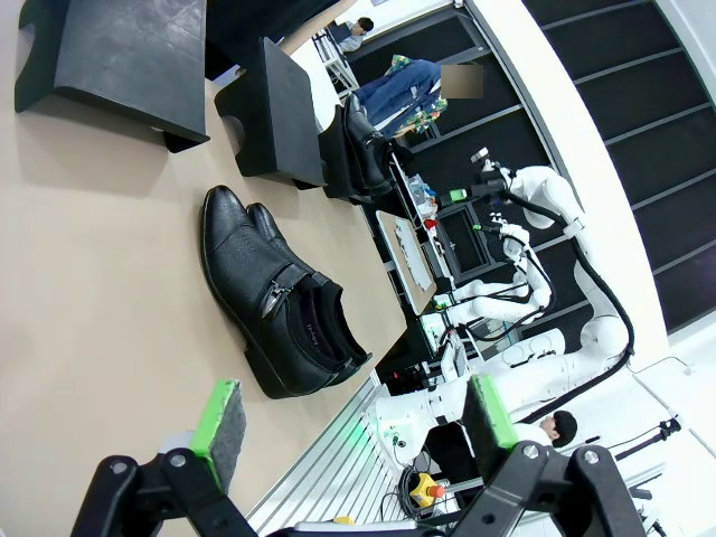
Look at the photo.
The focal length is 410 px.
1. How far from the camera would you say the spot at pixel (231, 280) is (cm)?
44.1 centimetres.
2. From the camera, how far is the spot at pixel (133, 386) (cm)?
29.5 centimetres.
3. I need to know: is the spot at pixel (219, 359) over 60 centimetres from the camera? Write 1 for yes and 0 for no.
0
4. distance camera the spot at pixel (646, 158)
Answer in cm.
360.0 centimetres.
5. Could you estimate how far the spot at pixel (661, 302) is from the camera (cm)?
377.2 centimetres.
